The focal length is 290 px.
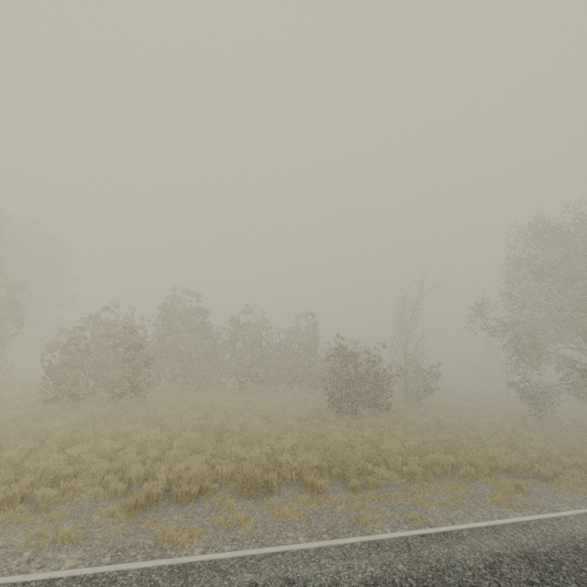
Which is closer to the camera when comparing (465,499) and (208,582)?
(208,582)

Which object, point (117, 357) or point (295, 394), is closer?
point (117, 357)

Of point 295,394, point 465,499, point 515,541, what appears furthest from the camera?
point 295,394

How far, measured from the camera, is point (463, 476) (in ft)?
32.0

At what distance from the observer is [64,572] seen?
4379 millimetres

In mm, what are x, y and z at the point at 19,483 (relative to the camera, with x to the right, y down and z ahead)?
(-5969, 4149, 6398)

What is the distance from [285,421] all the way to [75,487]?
8.50 metres

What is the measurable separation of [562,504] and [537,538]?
11.1 ft

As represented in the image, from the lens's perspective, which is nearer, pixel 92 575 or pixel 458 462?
pixel 92 575

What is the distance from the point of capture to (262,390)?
24.2m

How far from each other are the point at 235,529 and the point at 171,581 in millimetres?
1863

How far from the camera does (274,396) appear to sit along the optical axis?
2266cm

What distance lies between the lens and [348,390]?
17891 millimetres

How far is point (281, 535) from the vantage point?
5941mm

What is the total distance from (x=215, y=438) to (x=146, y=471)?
3.53m

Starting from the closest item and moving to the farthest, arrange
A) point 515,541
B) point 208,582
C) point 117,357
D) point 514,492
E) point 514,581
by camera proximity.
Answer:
point 208,582, point 514,581, point 515,541, point 514,492, point 117,357

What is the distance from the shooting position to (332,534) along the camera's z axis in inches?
239

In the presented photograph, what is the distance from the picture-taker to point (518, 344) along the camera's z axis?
21.7 m

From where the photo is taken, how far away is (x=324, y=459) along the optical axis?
10219 millimetres

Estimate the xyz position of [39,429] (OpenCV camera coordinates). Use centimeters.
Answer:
(-894, 480, 1035)

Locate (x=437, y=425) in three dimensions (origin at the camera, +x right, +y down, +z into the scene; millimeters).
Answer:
(7886, 7231, 16125)

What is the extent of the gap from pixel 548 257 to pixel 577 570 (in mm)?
18348

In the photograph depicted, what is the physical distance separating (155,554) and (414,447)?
9.47 m
